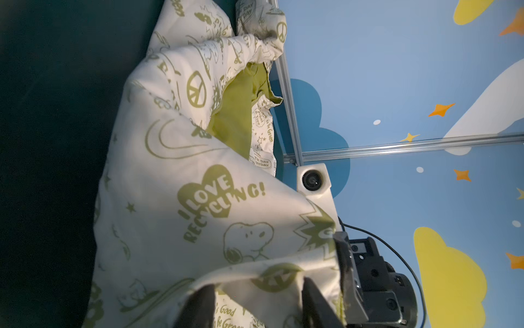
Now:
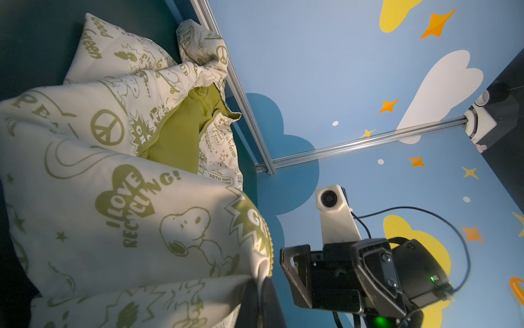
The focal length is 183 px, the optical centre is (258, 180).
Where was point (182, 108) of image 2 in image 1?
[236, 80]
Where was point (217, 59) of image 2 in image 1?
[275, 36]
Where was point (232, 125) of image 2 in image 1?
[270, 109]
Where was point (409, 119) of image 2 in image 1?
[461, 127]
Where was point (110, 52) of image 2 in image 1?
[191, 11]
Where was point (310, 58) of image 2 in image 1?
[366, 47]
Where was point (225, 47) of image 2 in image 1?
[285, 24]
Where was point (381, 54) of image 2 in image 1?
[447, 50]
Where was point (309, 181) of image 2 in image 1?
[337, 179]
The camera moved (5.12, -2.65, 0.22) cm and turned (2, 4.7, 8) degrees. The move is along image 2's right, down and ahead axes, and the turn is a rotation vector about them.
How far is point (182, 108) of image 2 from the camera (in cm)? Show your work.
Same point in image 1: (236, 80)
Lens distortion: small, but non-square pixels can throw off triangulation
Estimated depth: about 32.6 cm
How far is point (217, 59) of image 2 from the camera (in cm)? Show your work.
Same point in image 1: (275, 36)
Lens distortion: small, but non-square pixels can throw off triangulation
Estimated depth: about 37.1 cm
